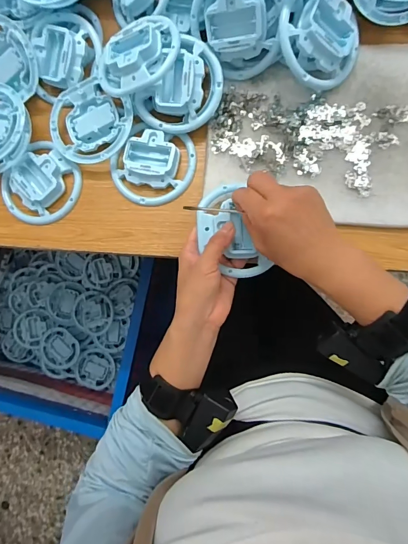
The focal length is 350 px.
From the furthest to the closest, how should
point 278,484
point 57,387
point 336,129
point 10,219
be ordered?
point 57,387 > point 10,219 > point 336,129 > point 278,484

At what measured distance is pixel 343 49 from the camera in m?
0.376

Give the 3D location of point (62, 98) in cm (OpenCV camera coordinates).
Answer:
(-17.1, -21.0, 42.6)

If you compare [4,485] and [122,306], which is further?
[4,485]

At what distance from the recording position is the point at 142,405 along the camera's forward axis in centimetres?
35.2

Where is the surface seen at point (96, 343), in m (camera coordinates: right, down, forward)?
(-0.266, 0.178, 0.872)

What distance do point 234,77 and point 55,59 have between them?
0.219 meters

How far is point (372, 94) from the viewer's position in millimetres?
398

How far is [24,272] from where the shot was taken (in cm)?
95.0

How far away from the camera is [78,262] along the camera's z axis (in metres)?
0.920

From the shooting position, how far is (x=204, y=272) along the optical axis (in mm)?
343

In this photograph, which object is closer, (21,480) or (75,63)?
(75,63)

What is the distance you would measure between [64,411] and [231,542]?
2.030 feet

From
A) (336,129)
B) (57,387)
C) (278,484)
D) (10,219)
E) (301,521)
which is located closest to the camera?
(301,521)

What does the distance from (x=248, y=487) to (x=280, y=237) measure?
0.198 metres

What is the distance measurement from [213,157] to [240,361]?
11.13 inches

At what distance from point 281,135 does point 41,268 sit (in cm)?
76.0

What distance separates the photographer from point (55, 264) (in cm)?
90.9

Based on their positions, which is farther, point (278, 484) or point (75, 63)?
point (75, 63)

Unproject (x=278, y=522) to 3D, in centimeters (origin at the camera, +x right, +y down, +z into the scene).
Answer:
(4.9, 16.5, 23.1)

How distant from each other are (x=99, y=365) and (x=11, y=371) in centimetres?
23.5

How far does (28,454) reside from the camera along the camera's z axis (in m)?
1.111

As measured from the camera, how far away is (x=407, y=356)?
0.986 ft
